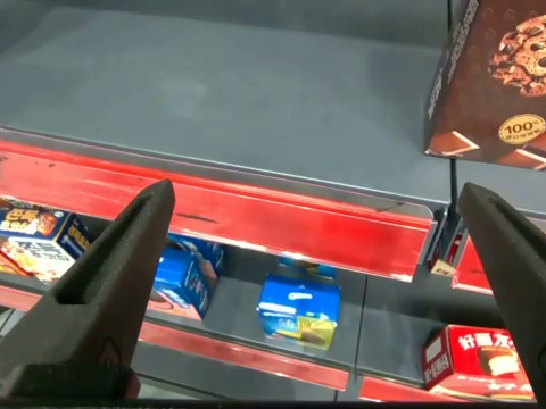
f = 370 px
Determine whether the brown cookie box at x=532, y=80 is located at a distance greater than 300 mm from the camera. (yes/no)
No.
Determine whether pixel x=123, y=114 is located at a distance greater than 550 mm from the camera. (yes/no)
No.
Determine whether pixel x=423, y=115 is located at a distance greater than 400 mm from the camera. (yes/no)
No.
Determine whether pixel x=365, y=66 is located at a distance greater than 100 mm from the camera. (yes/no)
Yes.
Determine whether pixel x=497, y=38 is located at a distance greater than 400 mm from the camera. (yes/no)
No.
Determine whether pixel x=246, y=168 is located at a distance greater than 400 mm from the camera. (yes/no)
No.
